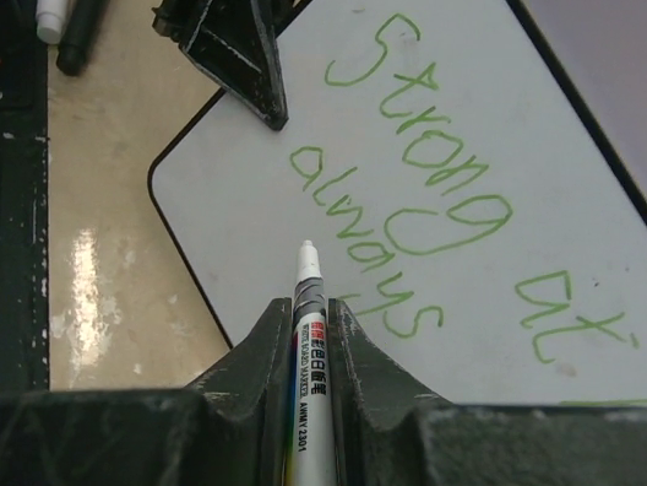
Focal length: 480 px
Of the spot at (554, 158) and the spot at (329, 64), which one is farther from the camera? Answer in JSON. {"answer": "spot at (329, 64)"}
Compare the spot at (264, 303) with the spot at (534, 48): which one is closer to the camera? Answer in JSON. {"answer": "spot at (534, 48)"}
is the spot at (541, 113) further away than 20 centimeters from cam
Answer in JSON. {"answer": true}
